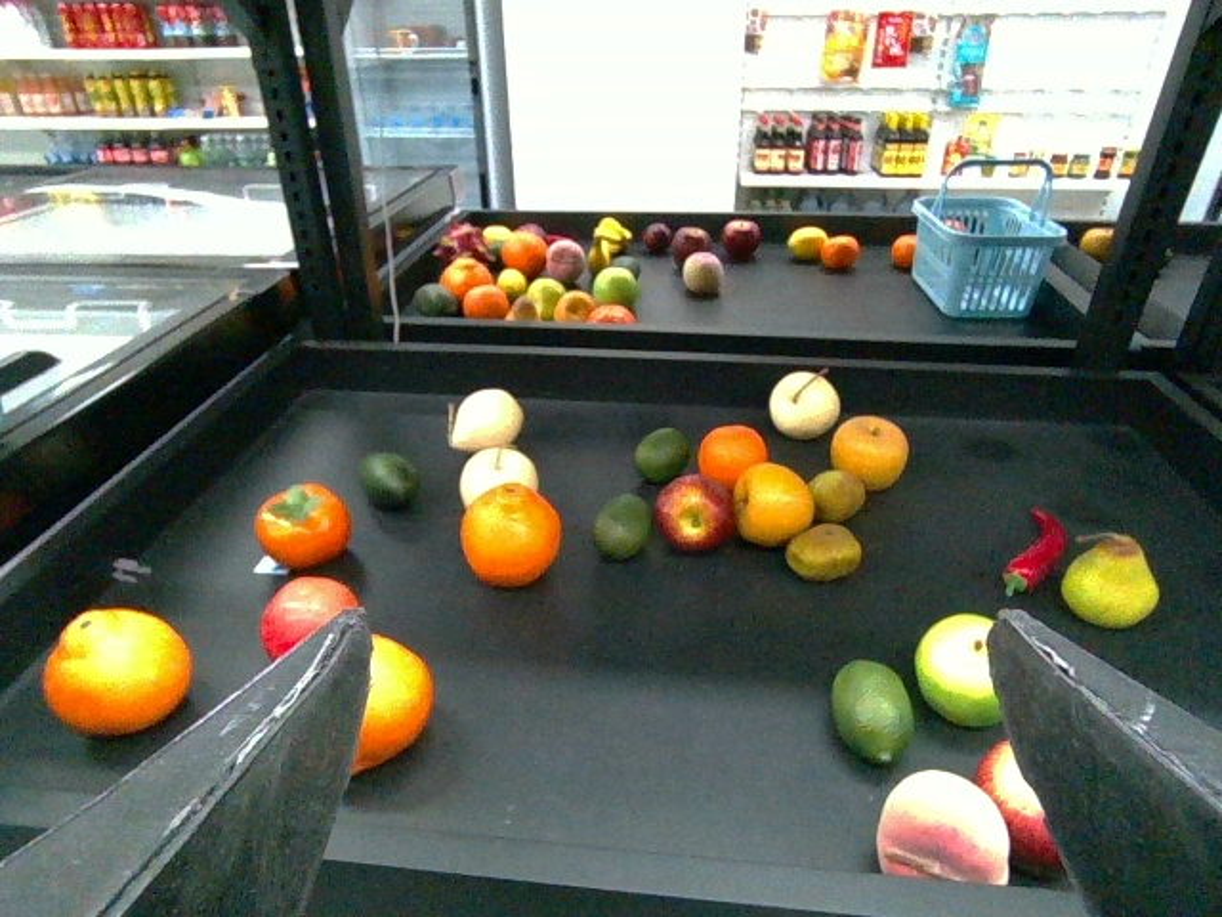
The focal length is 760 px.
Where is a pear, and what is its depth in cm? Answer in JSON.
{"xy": [1112, 581], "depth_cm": 64.4}
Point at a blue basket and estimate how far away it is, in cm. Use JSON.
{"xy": [988, 255], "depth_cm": 135.3}
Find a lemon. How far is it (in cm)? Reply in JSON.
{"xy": [808, 243], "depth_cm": 173.9}
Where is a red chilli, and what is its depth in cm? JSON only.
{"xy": [1037, 549], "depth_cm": 72.7}
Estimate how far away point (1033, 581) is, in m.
0.703
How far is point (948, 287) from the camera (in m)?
1.400
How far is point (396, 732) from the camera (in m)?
0.535
